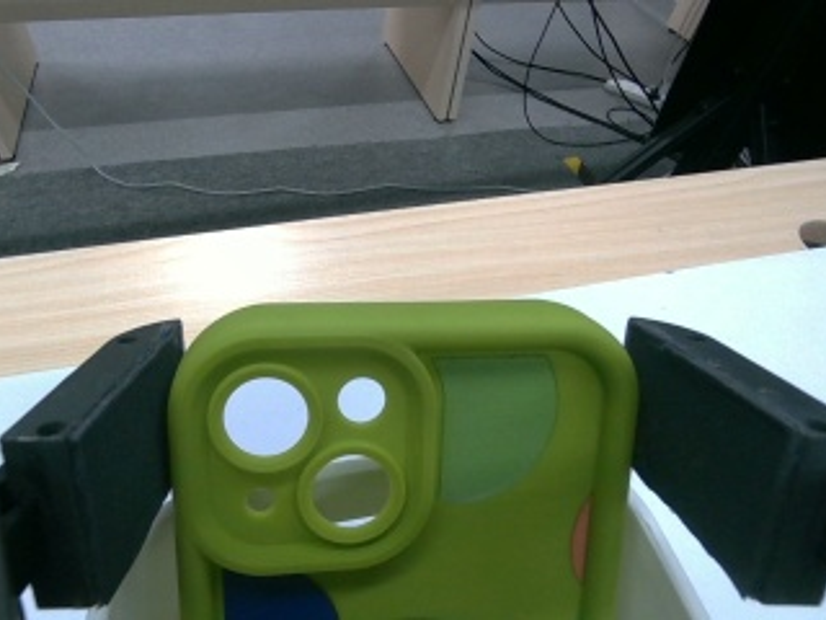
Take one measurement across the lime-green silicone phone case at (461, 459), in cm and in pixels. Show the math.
Physical size ≈ 6.6 cm
Edges: (174, 459), (628, 459)
Size in pixels = 628 - 174 = 454 px
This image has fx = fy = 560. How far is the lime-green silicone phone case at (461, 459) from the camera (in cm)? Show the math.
Distance from the camera = focal length × physical size / size in pixels = 560 × 6.6 / 454 = 8.1 cm
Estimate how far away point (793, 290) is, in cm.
29.1
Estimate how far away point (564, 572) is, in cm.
8.4
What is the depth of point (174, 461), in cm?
7.7
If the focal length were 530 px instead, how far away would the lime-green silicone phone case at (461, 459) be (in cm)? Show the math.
Distance from the camera = focal length × physical size / size in pixels = 530 × 6.6 / 454 = 7.7 cm
